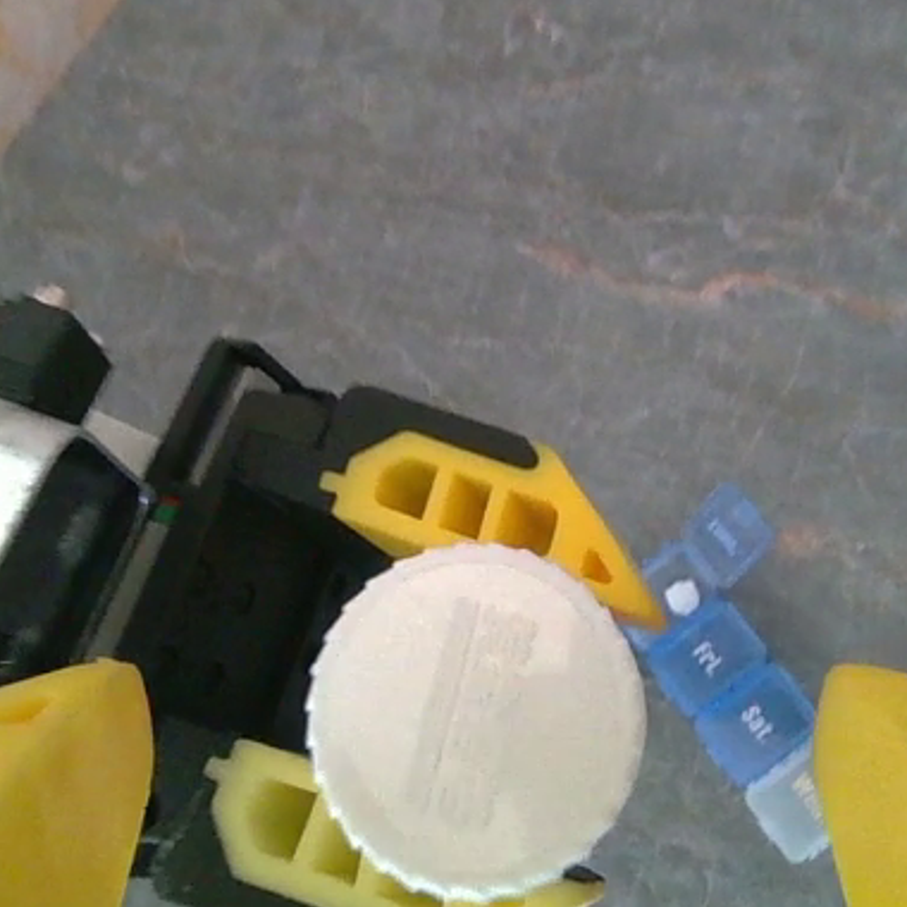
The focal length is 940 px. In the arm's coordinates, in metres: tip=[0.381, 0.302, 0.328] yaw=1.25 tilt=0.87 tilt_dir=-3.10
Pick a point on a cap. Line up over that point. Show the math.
Cap: at (476, 722)
Spot straight below the gripper: (543, 707)
Gap right in the picture ~ -0.008 m
Gap up in the picture ~ -0.002 m
Picture right, in the arm's axes = (cos(yaw), sin(yaw)) = (cos(1.25), sin(1.25)) = (0.315, 0.949)
Picture up, in the arm's axes = (-sin(yaw), cos(yaw)) = (-0.949, 0.315)
Move = gap right * picture right + gap up * picture up = -0.008 * (0.315, 0.949) + (-0.002) * (-0.949, 0.315) = (-0.001, -0.008) m
Target = tip + move = (0.381, 0.302) + (-0.001, -0.008) = (0.380, 0.294) m
Length of the move = sqrt((-0.001)**2 + (-0.008)**2) = 0.008 m
Lined up before moving (within 0.02 m)? 0.008 < 0.02, so yes
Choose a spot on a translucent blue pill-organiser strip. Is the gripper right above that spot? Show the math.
Translucent blue pill-organiser strip: at (729, 667)
Spot straight below the gripper: (543, 707)
Gap right in the picture ~ -0.016 m (measured in the arm's xy plane; from this camera angle, the point appears right of the landing spot)
Gap up in the picture ~ 0.010 m
Picture right, in the arm's axes = (cos(yaw), sin(yaw)) = (cos(1.25), sin(1.25)) = (0.315, 0.949)
Picture up, in the arm's axes = (-sin(yaw), cos(yaw)) = (-0.949, 0.315)
Move = gap right * picture right + gap up * picture up = -0.016 * (0.315, 0.949) + 0.010 * (-0.949, 0.315) = (-0.015, -0.012) m
Target = tip + move = (0.381, 0.302) + (-0.015, -0.012) = (0.366, 0.290) m
Length of the move = sqrt((-0.015)**2 + (-0.012)**2) = 0.019 m
Lined up (within 0.02 m)? 0.019 < 0.02, so yes
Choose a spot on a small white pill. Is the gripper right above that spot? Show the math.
Small white pill: at (681, 595)
Spot straight below the gripper: (543, 707)
Gap right in the picture ~ -0.033 m (measured in the arm's xy plane; from this camera angle, the point appears right of the landing spot)
Gap up in the picture ~ 0.037 m
Picture right, in the arm's axes = (cos(yaw), sin(yaw)) = (cos(1.25), sin(1.25)) = (0.315, 0.949)
Picture up, in the arm's axes = (-sin(yaw), cos(yaw)) = (-0.949, 0.315)
Move = gap right * picture right + gap up * picture up = -0.033 * (0.315, 0.949) + 0.037 * (-0.949, 0.315) = (-0.046, -0.020) m
Target = tip + move = (0.381, 0.302) + (-0.046, -0.020) = (0.335, 0.282) m
Length of the move = sqrt((-0.046)**2 + (-0.020)**2) = 0.050 m
Lined up (within 0.02 m)? 0.050 >= 0.02, so no
